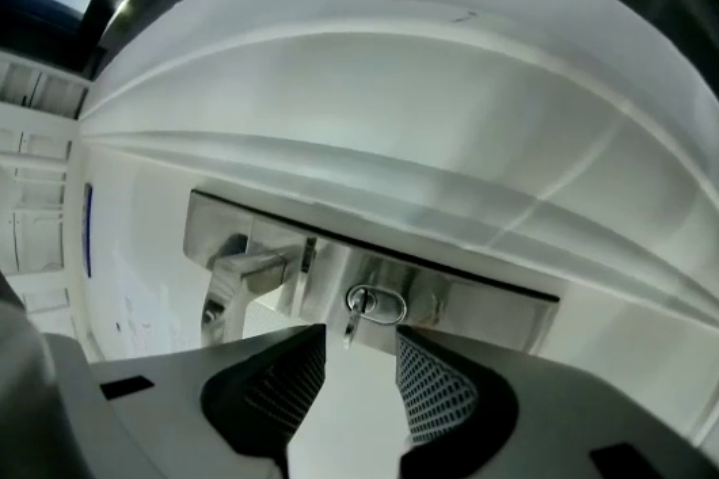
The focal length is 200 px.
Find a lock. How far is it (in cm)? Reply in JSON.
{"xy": [391, 307], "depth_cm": 12.5}
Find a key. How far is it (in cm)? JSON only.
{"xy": [354, 316], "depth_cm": 13.2}
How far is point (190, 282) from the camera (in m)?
0.18
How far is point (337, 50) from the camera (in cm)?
8.9
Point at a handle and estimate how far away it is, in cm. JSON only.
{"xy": [253, 269], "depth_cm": 10.4}
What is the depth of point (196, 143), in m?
0.13
